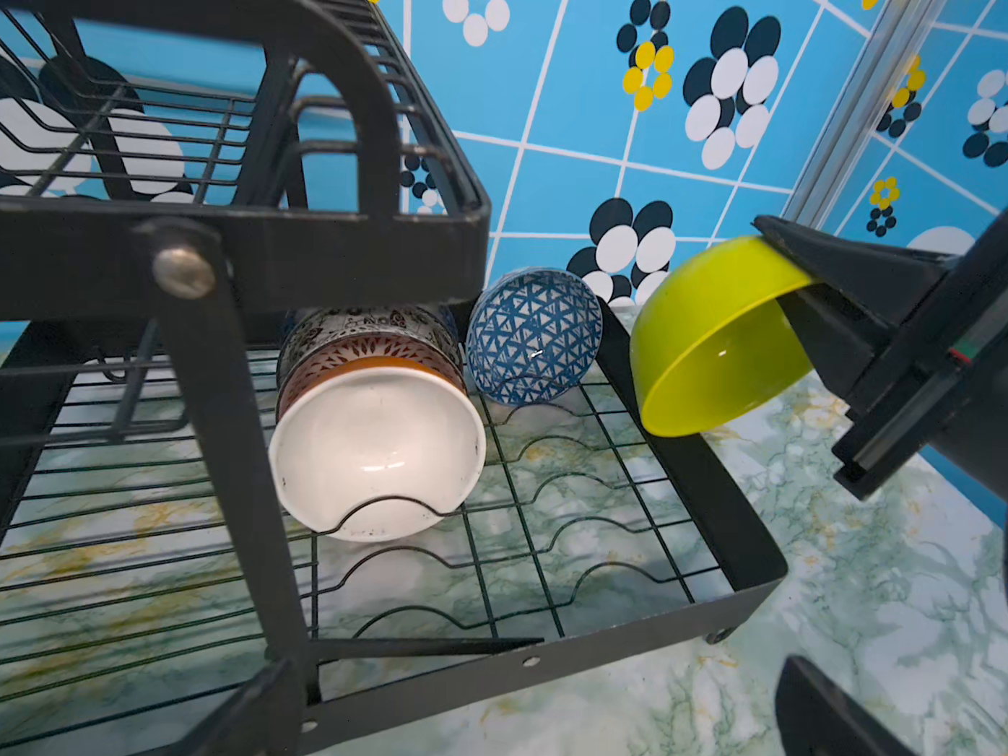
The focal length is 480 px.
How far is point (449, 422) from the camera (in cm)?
29.9
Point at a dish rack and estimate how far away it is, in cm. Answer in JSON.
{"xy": [85, 557], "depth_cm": 27.7}
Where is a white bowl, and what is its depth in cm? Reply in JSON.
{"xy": [379, 431], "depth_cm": 31.4}
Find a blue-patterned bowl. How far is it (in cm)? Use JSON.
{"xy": [533, 341], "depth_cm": 42.6}
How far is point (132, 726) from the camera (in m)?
0.229
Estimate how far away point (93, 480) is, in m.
0.310
